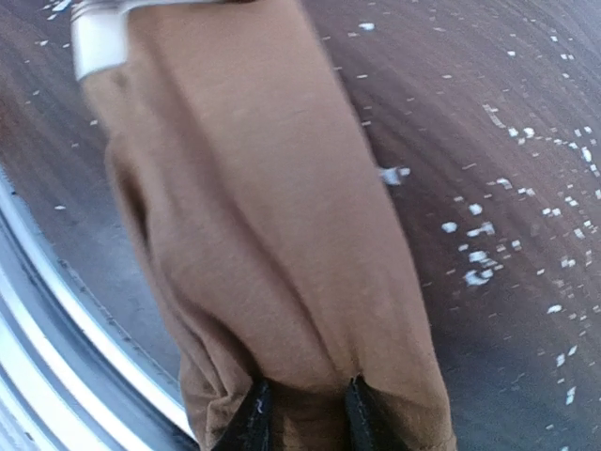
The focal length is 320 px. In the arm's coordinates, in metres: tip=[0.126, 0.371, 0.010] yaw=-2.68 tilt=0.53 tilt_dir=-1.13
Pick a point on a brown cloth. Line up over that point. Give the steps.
Brown cloth: at (266, 232)
Going straight down, the gripper lands at: (309, 394)
Offset right in the image ≈ -0.012 m
Offset up in the image ≈ 0.052 m
Image right, in the arm's axes = (cos(yaw), sin(yaw)) = (cos(-2.68), sin(-2.68)) = (-0.895, -0.445)
Image up, in the arm's axes = (-sin(yaw), cos(yaw)) = (0.445, -0.895)
Move = offset right * image right + offset up * image up = -0.012 * (-0.895, -0.445) + 0.052 * (0.445, -0.895) = (0.034, -0.041) m
New position = tip + move = (0.126, 0.371) + (0.034, -0.041) = (0.160, 0.330) m
Distance to move = sqrt(0.034^2 + (-0.041)^2) = 0.053 m
Lined up before moving (within 0.02 m)? 0.053 >= 0.02, so no
